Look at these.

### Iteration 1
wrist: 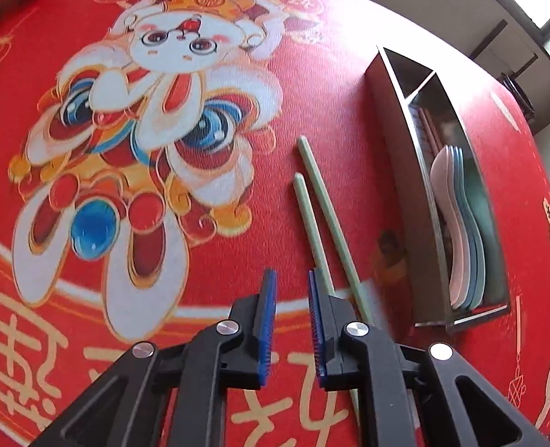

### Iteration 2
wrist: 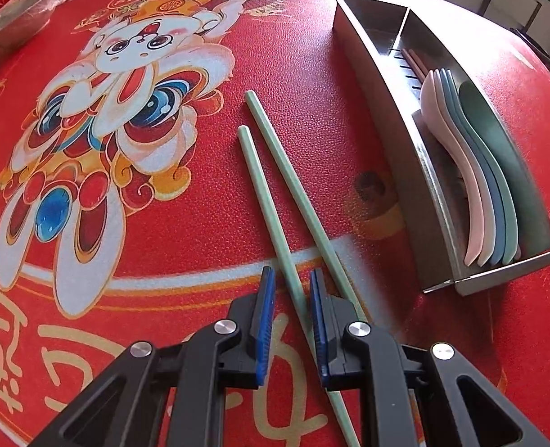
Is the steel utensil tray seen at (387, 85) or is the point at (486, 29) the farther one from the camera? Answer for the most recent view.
The point at (486, 29)
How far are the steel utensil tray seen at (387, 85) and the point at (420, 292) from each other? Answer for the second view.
4.7 inches
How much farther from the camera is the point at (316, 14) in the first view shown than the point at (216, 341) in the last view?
8.7 inches
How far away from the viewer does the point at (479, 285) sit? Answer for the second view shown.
3.6 inches
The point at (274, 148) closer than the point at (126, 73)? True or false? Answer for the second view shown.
True
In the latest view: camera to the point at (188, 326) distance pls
4.8 inches
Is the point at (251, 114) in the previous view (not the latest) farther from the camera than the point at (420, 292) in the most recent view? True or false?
True
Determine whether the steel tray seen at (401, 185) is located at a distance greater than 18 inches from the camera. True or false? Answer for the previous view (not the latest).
False
